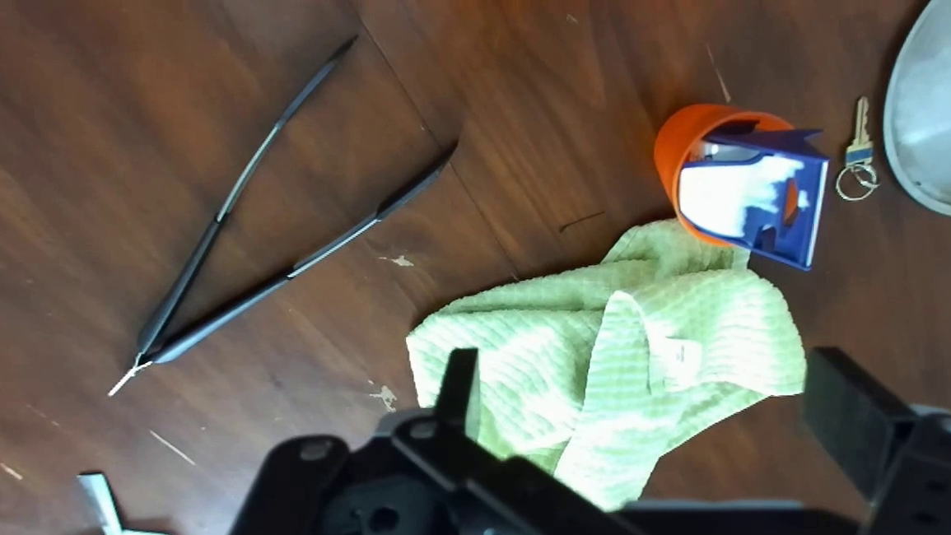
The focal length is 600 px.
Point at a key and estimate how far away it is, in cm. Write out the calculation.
Position in the image: (861, 149)
Edges: (859, 99), (859, 164)
Apparent span = 164 - 99 = 65 px
Actual span ≈ 4.4 cm
Depth = focal length * actual span / apparent span = 600 * 4.4 / 65 = 40.6 cm
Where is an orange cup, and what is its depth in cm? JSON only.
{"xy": [696, 120], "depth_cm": 34.6}
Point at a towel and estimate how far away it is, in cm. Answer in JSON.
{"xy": [638, 344], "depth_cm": 41.7}
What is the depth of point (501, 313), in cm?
42.9
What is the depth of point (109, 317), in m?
0.435
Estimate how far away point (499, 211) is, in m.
0.421
